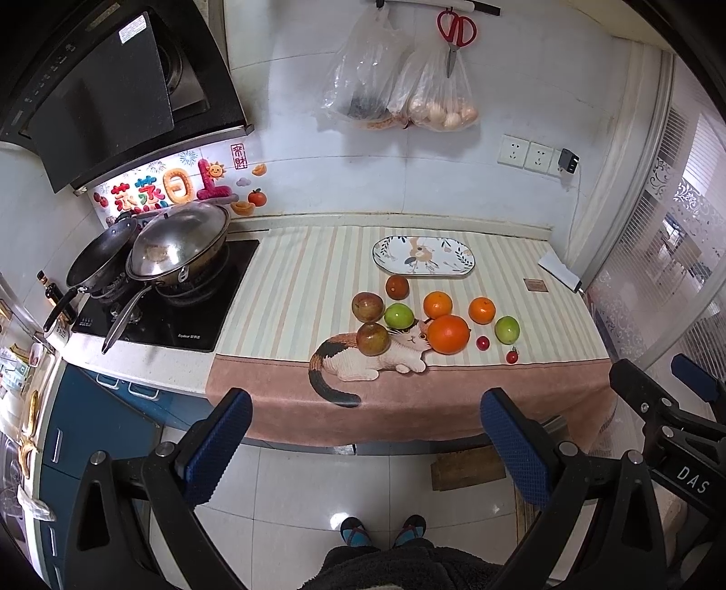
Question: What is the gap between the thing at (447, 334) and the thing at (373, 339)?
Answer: around 7.9 cm

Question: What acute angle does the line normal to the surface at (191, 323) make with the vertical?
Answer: around 1°

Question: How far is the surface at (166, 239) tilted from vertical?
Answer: around 67°

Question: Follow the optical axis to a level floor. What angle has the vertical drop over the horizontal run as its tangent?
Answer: around 48°

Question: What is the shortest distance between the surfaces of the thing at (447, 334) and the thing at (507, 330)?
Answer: around 8.4 cm

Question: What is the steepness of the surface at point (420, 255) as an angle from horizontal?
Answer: around 3°

